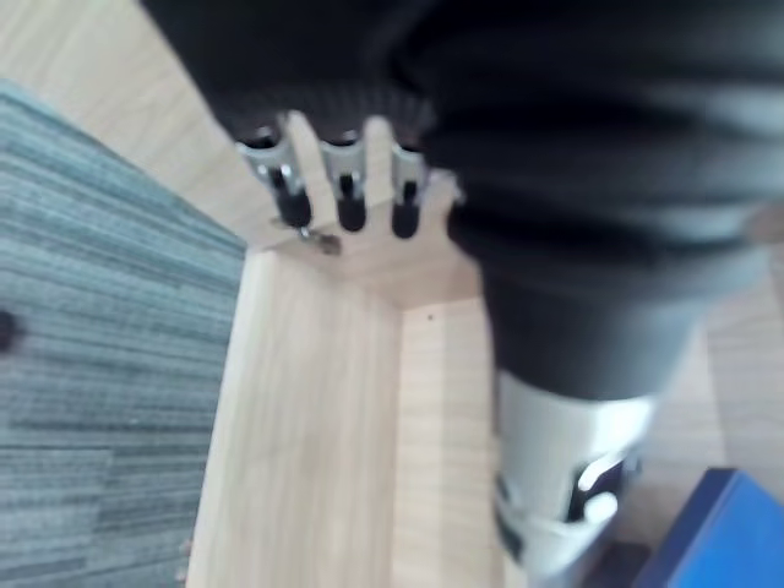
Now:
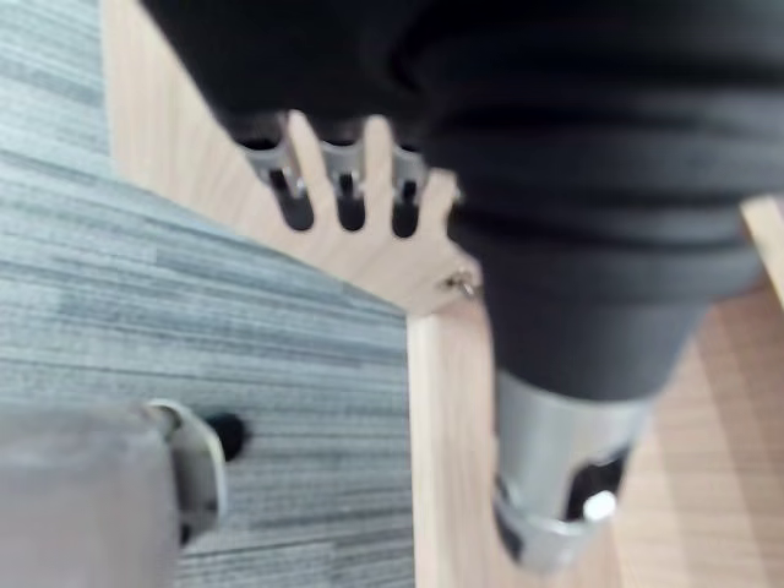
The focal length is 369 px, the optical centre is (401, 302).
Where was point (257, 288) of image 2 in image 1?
[59, 173]
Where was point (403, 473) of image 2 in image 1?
[209, 396]
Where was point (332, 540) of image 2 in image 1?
[112, 449]
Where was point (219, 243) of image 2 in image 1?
[17, 109]
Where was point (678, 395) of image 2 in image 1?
[463, 356]
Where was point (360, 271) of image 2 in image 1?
[191, 184]
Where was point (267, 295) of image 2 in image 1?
[71, 185]
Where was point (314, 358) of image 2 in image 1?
[122, 266]
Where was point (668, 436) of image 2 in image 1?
[449, 387]
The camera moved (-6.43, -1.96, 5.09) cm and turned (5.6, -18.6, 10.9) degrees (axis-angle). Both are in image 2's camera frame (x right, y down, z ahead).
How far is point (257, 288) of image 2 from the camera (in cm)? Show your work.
In image 1: (59, 173)
Lens distortion: small
Without the rotation = (59, 173) rotated by (-5.6, 18.6, -10.9) degrees = (228, 276)
Disparity in x = 228 - 257 = -29 px
Pixels from centre = 228 - 401 = -173 px
Depth = (focal length * move right - pixels from centre * move ahead) / disparity = (369 * (-6.43) - (-173) * 5.09) / (-29) = (-2372.67 - (-880.57)) / (-29) = -1492.1 / (-29) = 51.5 cm
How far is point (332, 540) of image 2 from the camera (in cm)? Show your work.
In image 1: (112, 449)
Lens distortion: small
Without the rotation = (112, 449) rotated by (-5.6, 18.6, -10.9) degrees = (292, 501)
Disparity in x = 292 - 332 = -40 px
Pixels from centre = 292 - 401 = -109 px
Depth = (focal length * move right - pixels from centre * move ahead) / disparity = (369 * (-6.43) - (-109) * 5.09) / (-40) = (-2372.67 - (-554.81)) / (-40) = -1817.86 / (-40) = 45.4 cm
